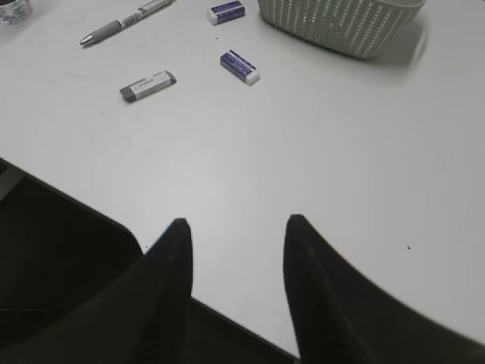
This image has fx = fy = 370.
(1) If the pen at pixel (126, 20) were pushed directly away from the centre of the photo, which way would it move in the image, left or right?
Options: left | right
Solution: left
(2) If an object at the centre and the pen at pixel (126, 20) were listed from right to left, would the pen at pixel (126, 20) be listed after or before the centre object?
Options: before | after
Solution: after
